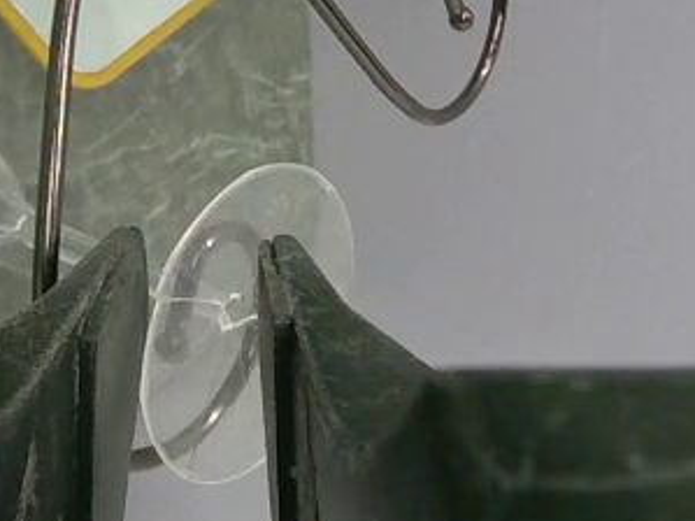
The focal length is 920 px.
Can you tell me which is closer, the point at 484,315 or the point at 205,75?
the point at 205,75

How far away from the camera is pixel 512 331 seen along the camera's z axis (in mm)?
685

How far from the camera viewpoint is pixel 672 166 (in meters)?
0.57

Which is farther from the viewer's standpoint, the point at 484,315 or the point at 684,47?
the point at 484,315

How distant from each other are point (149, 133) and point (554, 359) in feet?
1.05

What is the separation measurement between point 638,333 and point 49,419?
1.905 feet

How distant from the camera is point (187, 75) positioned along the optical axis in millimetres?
605

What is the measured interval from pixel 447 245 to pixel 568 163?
11.8 cm

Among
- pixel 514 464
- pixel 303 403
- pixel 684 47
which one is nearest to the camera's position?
pixel 514 464

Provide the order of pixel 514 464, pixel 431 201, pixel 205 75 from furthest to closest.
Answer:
pixel 431 201 → pixel 205 75 → pixel 514 464

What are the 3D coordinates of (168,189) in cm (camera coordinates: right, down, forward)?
(-12.3, -4.9, 62.0)

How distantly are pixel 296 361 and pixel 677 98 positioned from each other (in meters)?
0.51

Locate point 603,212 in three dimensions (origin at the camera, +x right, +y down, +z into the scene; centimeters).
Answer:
(16.3, -3.2, 61.1)

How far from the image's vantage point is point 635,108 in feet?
1.89

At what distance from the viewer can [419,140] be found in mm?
679

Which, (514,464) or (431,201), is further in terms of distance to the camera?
(431,201)

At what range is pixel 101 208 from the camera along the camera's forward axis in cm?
57.5

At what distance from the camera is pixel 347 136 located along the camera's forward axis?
71.8 cm

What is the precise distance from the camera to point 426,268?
71.3cm

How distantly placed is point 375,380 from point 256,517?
53.5cm

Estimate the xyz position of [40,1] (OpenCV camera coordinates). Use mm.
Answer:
(-129, -108, 364)

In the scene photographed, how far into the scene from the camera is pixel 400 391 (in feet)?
0.28

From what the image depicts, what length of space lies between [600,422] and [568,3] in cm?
58.0
